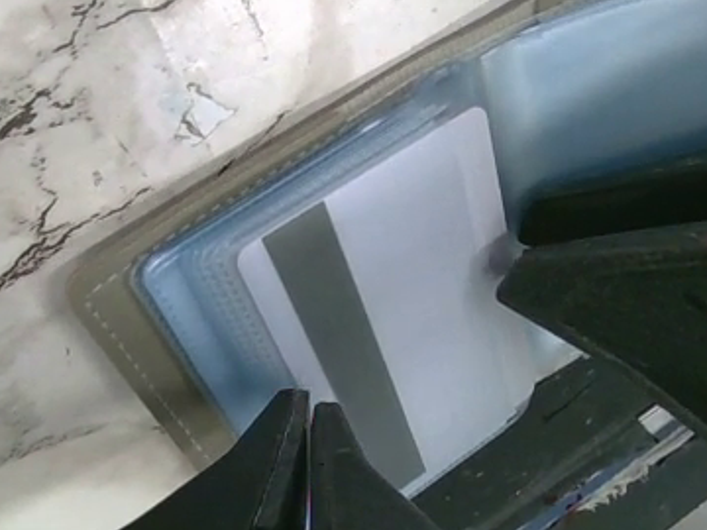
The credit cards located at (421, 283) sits 6.3in from the camera.
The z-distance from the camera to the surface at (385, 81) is 5.7in.
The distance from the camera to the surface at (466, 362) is 7.0in.
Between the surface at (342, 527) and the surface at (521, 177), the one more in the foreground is the surface at (342, 527).
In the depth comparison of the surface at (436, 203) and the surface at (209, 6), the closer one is the surface at (209, 6).
